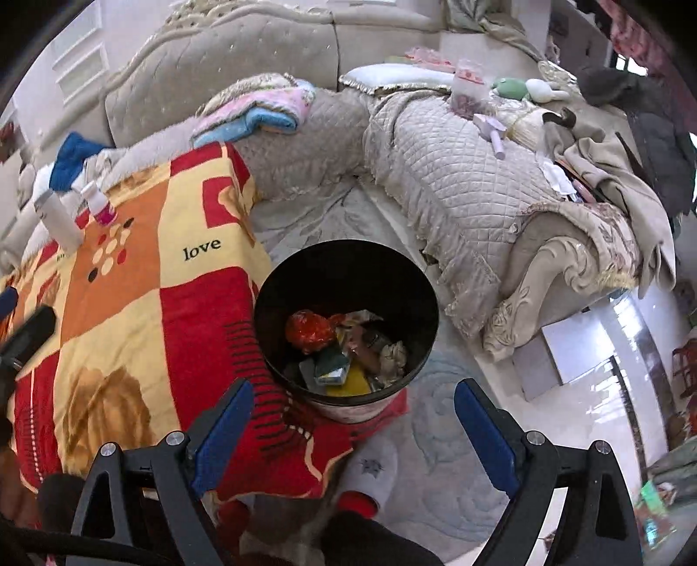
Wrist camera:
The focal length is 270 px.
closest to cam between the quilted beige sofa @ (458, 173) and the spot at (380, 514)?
spot at (380, 514)
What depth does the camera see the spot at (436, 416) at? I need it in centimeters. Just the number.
66.3
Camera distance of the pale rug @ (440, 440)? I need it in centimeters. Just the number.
62.7
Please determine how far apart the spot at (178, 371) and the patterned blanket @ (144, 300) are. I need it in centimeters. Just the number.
12.1
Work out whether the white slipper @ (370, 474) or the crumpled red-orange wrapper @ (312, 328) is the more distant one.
white slipper
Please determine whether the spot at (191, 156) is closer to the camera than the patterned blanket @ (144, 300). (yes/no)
No
